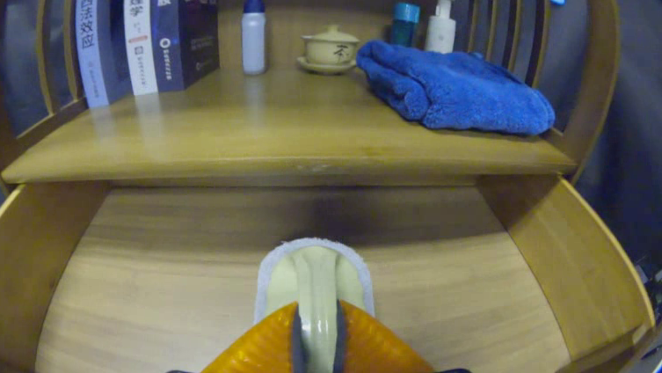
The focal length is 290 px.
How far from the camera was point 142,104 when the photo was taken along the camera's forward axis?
0.845 ft

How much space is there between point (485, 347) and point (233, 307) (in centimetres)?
21.1

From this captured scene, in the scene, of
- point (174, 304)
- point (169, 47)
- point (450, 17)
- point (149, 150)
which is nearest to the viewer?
point (149, 150)

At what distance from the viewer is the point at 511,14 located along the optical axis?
255 mm

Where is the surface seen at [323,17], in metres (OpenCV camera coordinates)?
(-0.010, -0.322, 0.399)

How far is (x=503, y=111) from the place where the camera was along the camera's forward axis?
0.210m

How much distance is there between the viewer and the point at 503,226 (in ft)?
1.015

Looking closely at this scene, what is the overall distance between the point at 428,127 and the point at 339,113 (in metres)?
0.075

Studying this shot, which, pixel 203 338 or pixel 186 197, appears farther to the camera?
pixel 186 197

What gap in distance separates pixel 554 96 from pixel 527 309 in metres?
0.274

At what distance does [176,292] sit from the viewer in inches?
7.91

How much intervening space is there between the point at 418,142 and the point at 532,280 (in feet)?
0.717

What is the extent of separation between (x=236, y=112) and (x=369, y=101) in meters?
0.129

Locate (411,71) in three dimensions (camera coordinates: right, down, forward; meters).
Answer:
(0.069, -0.111, 0.219)

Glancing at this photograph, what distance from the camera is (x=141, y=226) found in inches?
10.28

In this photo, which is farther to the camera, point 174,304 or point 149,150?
point 174,304

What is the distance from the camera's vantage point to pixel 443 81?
7.93 inches

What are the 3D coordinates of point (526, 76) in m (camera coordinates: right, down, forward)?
(0.242, -0.159, 0.271)

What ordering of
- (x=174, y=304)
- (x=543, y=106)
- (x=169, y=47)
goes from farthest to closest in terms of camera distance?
(x=169, y=47), (x=543, y=106), (x=174, y=304)

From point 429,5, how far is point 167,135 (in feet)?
1.624

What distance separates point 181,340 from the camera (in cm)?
16.4

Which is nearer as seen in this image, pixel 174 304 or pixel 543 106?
pixel 174 304

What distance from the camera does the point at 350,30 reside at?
1.380ft
